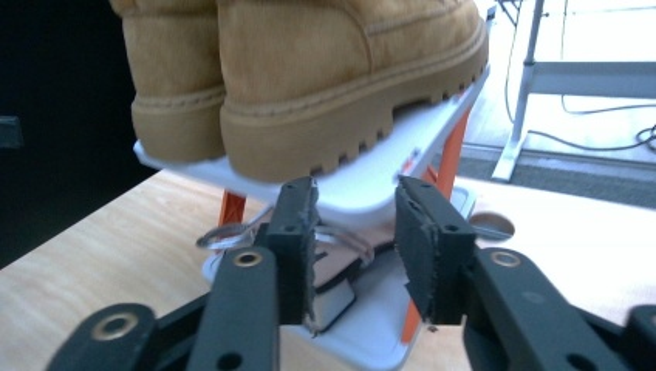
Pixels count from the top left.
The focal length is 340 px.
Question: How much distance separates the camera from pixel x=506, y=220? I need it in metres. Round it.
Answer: Pixel x=506, y=220 sits about 0.38 metres away.

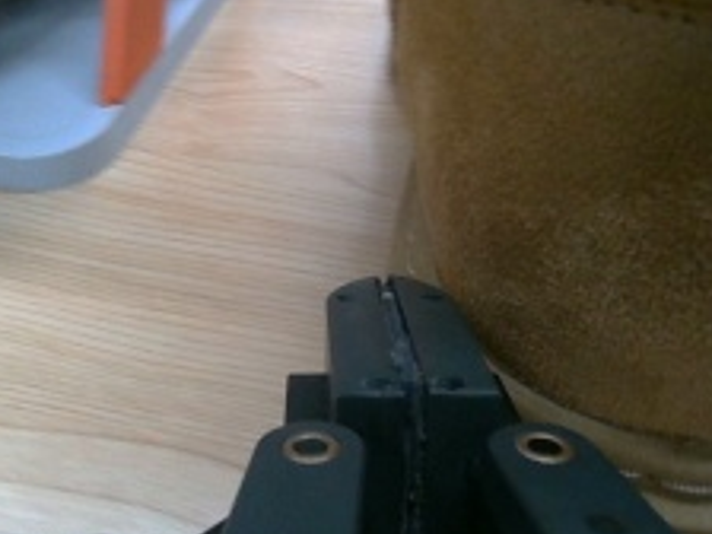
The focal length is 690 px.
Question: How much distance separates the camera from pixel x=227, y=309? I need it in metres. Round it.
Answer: Pixel x=227, y=309 sits about 0.17 metres away.

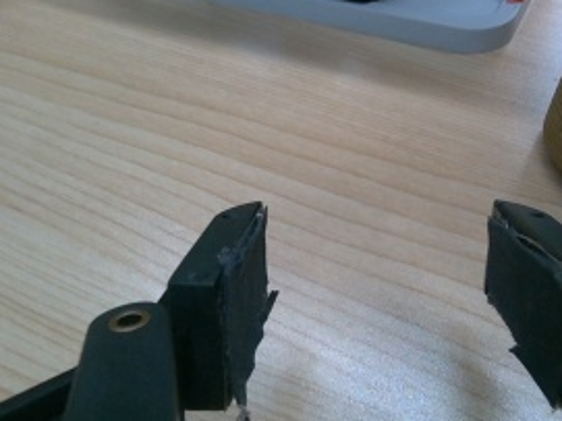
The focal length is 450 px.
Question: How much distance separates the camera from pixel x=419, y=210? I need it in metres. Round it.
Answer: Pixel x=419, y=210 sits about 0.15 metres away.

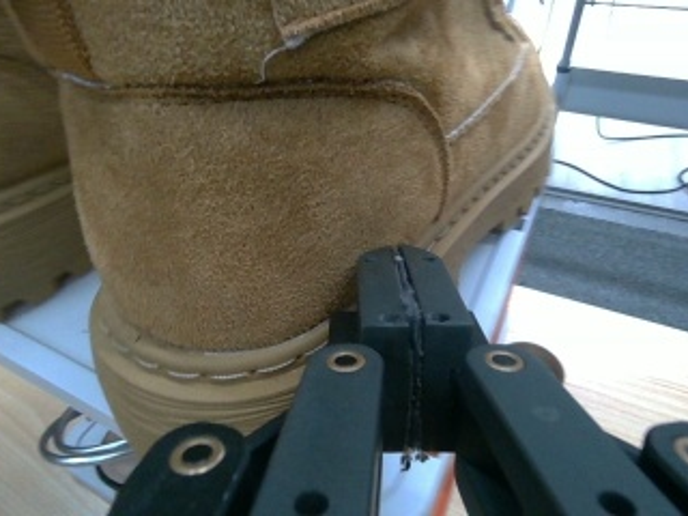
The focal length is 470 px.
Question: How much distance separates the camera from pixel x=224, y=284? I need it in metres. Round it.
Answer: Pixel x=224, y=284 sits about 0.12 metres away.

